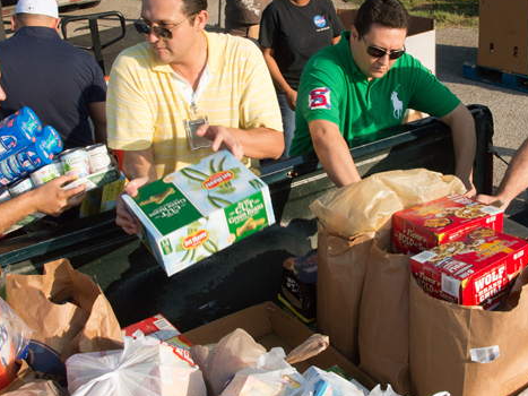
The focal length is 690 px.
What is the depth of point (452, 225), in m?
2.064
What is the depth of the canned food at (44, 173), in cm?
284.0
